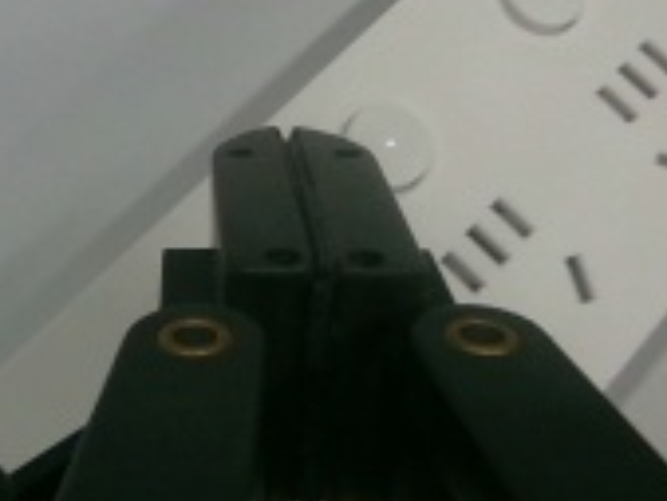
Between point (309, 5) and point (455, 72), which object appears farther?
point (309, 5)

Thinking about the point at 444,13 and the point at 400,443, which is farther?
the point at 444,13

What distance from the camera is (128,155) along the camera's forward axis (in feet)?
0.54

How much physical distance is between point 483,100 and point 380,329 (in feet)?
0.26

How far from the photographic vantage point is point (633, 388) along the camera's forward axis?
0.18 m

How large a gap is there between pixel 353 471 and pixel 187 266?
29mm

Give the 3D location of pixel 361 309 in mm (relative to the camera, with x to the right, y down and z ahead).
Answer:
(2, 6, 83)

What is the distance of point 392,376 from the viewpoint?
0.267 ft

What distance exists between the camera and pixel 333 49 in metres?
0.18

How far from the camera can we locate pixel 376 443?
0.284ft

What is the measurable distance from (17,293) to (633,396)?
120mm

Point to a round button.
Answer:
(392, 140)

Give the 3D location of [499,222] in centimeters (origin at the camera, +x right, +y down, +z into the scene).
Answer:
(2.7, -0.5, 14.6)

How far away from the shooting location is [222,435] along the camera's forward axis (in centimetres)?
6.4

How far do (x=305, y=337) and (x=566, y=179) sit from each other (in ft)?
0.27

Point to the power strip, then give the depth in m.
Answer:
(609, 108), 0.156 m

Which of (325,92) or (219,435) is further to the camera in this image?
(325,92)

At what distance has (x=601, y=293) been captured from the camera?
147mm

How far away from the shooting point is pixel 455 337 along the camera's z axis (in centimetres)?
7.8
